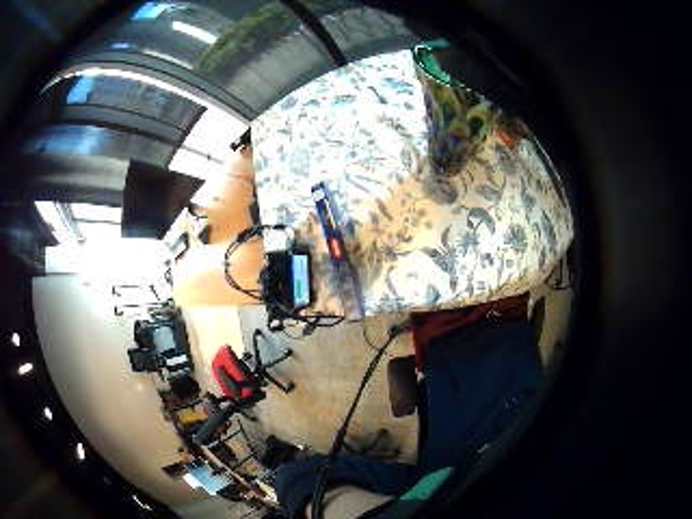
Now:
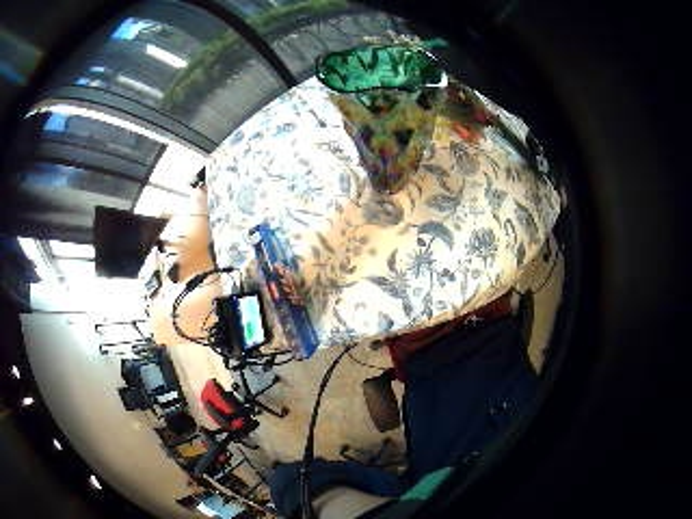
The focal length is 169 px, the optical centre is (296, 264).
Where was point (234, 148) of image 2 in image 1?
[286, 112]
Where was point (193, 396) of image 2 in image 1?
[201, 362]
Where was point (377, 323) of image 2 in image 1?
[425, 294]
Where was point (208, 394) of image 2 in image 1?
[221, 360]
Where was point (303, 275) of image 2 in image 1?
[359, 240]
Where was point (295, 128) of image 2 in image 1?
[355, 100]
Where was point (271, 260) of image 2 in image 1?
[334, 218]
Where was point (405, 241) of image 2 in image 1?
[457, 220]
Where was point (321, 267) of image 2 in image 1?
[378, 233]
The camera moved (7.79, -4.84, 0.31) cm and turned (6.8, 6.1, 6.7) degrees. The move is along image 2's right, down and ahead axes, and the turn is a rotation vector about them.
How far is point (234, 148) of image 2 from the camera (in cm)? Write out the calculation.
Match in image 1: (286, 112)
Lens distortion: too large to triangulate
Depth ≈ 51.1 cm
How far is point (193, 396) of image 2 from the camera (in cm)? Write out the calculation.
Match in image 1: (201, 362)
Lens distortion: too large to triangulate
Depth ≈ 228.5 cm
